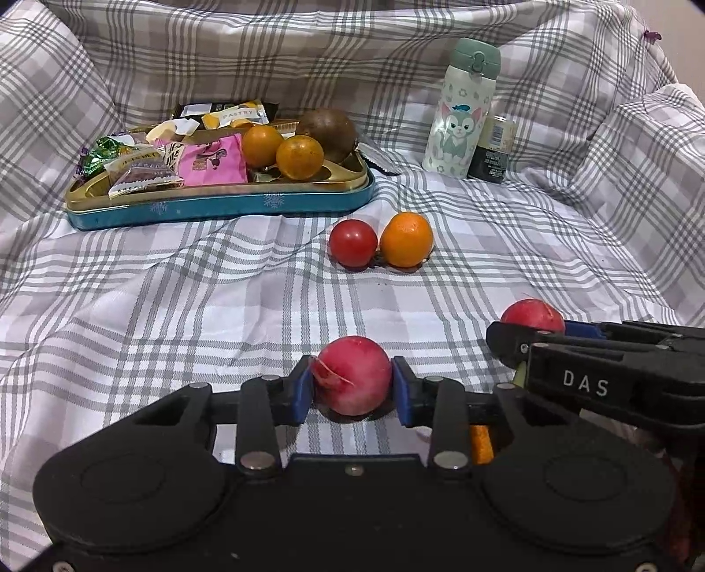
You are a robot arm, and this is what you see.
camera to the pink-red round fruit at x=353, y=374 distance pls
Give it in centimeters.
Roughly 13.3cm.

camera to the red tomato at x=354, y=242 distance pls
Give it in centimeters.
Roughly 22.2cm.

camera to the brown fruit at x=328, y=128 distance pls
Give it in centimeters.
Roughly 28.7cm.

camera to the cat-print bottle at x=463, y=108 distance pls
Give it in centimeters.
Roughly 33.6cm.

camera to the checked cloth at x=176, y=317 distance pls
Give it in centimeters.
Roughly 17.5cm.

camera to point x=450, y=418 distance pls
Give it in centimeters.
Roughly 7.8cm.

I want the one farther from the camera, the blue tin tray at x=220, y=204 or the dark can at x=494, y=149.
Farther: the dark can

